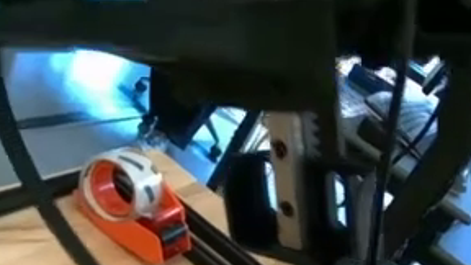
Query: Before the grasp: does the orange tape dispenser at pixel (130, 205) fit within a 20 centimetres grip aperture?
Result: yes
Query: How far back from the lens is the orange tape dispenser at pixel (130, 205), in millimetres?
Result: Estimated at 685 millimetres.
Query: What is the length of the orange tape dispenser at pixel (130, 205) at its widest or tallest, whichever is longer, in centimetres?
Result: It comes to about 17.0 centimetres.
